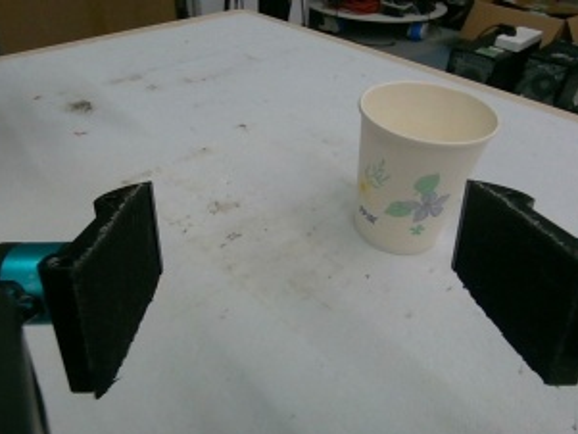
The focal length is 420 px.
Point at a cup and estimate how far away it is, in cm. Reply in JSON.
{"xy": [446, 114], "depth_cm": 24.1}
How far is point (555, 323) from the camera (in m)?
0.071
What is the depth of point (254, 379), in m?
0.186
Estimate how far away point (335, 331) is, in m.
0.206
